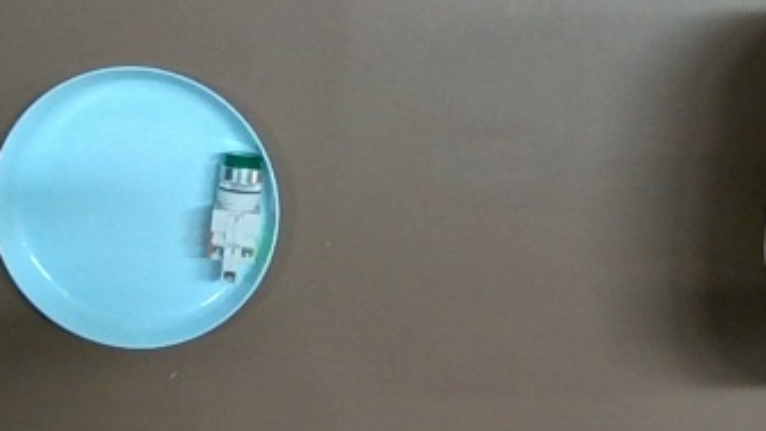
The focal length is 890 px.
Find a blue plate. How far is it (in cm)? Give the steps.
Pixel: (108, 163)
Endpoints: (135, 67), (135, 347)
Span in pixels = 347 − 67 = 280 px
Real span ≈ 18.4 cm
Depth = focal length × real span / span in pixels = 890 × 18.4 / 280 = 58.5 cm
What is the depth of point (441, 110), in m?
0.576
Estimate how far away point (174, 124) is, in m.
0.573
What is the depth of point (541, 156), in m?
0.582
